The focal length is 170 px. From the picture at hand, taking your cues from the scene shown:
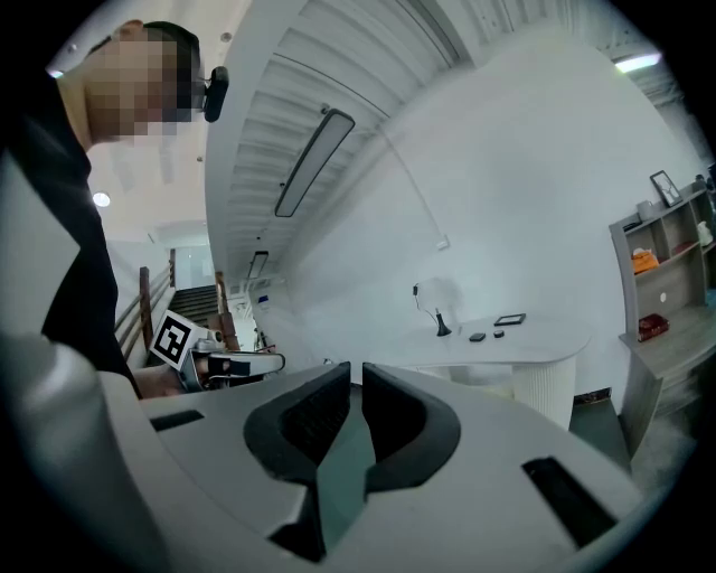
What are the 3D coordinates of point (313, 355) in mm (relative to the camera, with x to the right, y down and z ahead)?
(-807, 1283, 2831)

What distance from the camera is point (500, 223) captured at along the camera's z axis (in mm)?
785

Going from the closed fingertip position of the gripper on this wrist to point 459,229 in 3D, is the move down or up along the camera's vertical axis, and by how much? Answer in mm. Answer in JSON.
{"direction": "up", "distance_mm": 402}

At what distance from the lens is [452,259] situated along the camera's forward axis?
104.1 centimetres

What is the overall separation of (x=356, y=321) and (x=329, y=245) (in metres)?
0.953

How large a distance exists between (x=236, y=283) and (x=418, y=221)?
393.8cm

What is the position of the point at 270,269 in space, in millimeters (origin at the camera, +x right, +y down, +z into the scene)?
(-1953, -319, 3456)

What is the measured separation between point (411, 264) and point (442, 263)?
0.822ft

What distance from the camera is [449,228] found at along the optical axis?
3.352 ft

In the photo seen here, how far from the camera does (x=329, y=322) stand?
2.260m

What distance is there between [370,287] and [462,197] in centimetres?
106.9

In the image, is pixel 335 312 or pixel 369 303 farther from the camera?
pixel 335 312

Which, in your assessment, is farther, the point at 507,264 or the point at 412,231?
the point at 412,231

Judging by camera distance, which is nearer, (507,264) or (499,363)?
(499,363)

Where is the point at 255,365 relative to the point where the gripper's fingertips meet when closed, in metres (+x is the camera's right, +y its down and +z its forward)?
(-0.141, 0.065, 0.100)

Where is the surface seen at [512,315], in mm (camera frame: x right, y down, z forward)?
(874, 178, 754)

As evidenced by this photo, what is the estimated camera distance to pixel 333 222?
1872 millimetres

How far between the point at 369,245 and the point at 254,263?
1998 mm

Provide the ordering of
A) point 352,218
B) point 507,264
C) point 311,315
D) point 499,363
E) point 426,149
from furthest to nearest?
point 311,315, point 352,218, point 426,149, point 507,264, point 499,363

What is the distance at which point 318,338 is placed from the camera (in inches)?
102.09

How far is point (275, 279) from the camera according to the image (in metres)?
3.421

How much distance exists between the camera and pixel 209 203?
1.173 metres

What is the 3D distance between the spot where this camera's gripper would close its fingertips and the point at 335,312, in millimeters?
2061

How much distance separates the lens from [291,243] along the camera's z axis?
2.770 m

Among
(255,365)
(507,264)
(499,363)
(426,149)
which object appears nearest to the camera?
(255,365)

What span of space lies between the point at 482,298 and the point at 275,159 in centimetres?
199.9

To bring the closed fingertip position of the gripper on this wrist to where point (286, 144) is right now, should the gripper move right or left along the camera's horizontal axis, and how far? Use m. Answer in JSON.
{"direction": "left", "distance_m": 0.615}
